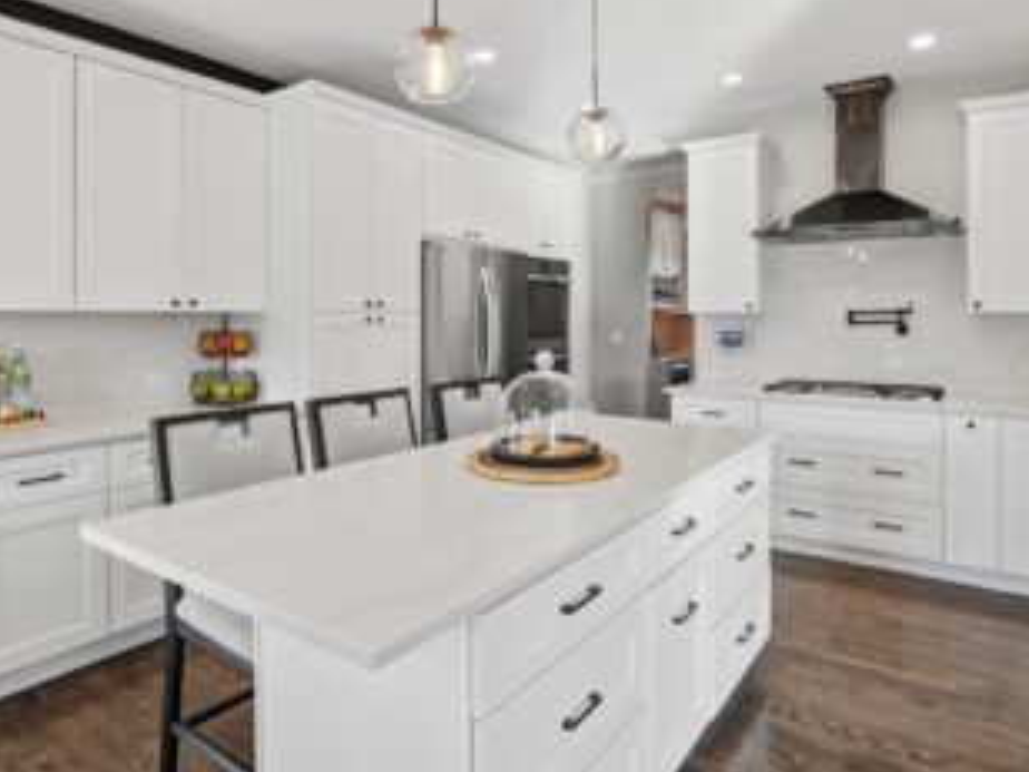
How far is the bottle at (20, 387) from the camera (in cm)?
264.5
